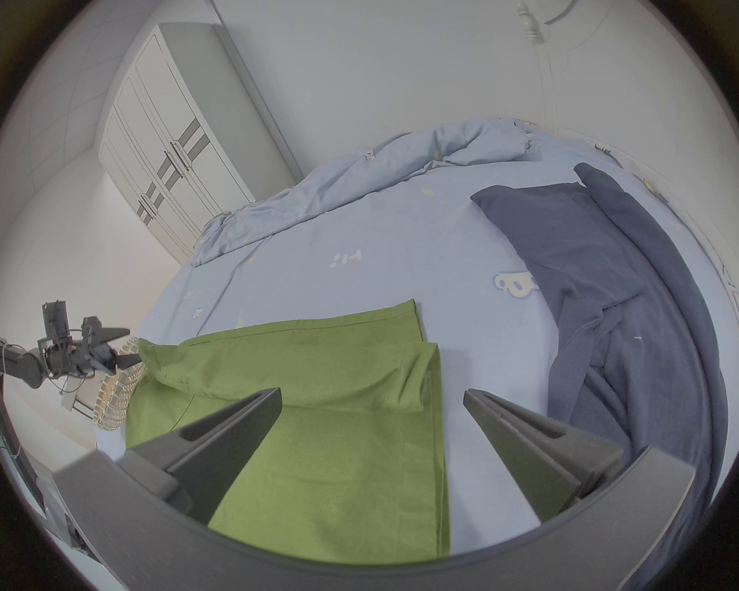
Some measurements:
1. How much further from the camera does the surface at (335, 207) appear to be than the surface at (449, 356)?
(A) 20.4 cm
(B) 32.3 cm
(B)
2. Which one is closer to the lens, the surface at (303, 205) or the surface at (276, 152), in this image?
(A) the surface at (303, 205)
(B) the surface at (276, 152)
(A)
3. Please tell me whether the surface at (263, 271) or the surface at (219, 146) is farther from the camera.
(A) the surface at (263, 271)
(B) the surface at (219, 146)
(B)
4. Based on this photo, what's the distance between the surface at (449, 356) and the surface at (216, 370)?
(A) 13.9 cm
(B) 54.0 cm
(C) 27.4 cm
(C)
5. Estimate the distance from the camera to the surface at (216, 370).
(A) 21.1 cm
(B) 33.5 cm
(A)
